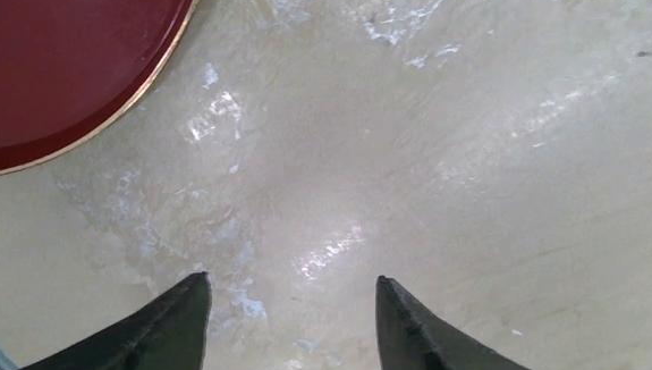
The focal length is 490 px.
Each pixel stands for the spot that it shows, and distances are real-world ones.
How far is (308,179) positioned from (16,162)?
151 millimetres

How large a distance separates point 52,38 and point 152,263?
0.438ft

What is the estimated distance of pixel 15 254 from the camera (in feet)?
0.931

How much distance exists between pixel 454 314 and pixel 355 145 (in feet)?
0.420

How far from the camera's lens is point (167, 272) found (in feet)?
0.955

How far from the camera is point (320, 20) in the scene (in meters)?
0.253

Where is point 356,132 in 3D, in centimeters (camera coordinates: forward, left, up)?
(27.1, -1.7, 2.9)

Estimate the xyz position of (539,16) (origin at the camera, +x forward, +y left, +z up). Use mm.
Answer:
(257, -110, 87)

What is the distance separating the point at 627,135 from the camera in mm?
277

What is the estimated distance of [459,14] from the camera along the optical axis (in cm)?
25.5

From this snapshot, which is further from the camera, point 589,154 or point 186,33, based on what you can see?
point 589,154

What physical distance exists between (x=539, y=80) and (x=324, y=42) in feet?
0.385

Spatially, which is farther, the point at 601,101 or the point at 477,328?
the point at 477,328

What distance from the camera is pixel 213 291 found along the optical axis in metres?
0.296

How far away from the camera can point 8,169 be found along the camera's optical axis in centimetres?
24.0

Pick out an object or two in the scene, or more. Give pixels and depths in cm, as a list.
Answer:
- red plate [0,43]: 24.6 cm

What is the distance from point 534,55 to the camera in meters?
0.262

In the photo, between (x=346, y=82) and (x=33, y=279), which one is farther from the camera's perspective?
(x=33, y=279)
